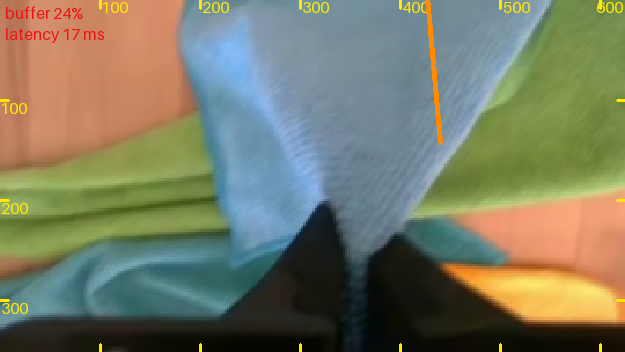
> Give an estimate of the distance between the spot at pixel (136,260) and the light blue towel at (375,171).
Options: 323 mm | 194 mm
194 mm
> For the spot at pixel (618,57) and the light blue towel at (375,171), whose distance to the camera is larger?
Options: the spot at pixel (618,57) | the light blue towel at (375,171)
the spot at pixel (618,57)
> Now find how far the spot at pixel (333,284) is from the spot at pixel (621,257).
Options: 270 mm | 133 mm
270 mm
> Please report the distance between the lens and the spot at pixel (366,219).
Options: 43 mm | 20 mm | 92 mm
92 mm
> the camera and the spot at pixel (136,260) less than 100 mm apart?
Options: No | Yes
No
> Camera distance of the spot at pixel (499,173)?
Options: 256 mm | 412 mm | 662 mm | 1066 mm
256 mm
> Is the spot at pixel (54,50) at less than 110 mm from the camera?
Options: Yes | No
No
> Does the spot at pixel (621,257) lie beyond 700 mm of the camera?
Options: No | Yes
No
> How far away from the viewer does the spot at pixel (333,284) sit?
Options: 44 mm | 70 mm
70 mm
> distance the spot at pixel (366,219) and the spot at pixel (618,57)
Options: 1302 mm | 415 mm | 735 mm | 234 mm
234 mm
